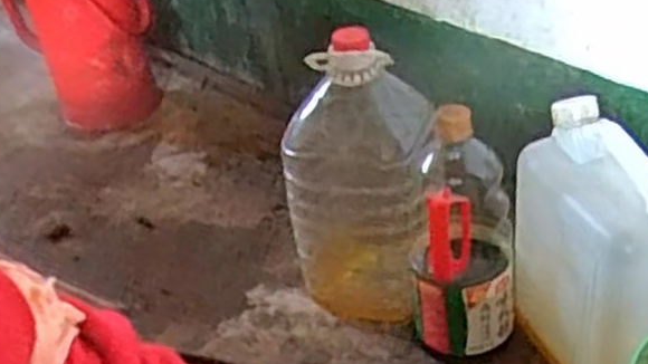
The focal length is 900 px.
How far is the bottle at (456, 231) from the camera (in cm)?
94.1
